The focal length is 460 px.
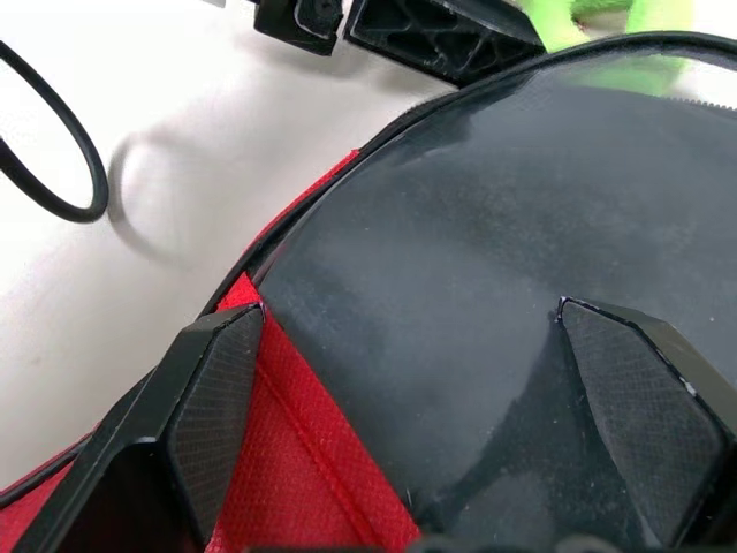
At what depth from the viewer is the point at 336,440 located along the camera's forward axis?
0.287 feet

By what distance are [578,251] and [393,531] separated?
7.7 cm

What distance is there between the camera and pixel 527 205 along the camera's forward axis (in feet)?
0.381

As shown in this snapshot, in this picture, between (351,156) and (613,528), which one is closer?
(613,528)

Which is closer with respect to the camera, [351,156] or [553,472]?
[553,472]

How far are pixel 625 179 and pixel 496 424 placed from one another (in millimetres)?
76

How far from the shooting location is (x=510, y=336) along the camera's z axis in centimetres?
10.6

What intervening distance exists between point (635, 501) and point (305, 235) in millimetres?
87

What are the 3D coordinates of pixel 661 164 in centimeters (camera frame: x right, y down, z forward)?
(8.3, -3.1, 12.4)

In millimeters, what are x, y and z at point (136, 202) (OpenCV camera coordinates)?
(-82, -27, 161)

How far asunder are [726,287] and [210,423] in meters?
0.120

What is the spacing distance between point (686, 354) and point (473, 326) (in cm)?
4.5

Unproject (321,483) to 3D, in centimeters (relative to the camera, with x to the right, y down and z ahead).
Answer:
(-0.8, 3.9, 8.5)

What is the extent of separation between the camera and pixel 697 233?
4.52 inches

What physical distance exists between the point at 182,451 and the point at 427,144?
0.098 metres

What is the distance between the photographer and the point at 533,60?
131 mm

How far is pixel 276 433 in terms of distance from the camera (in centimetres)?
9.0

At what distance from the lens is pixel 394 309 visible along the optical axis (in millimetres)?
107

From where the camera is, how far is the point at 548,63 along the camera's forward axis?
0.130 m

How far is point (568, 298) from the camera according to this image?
3.95 inches
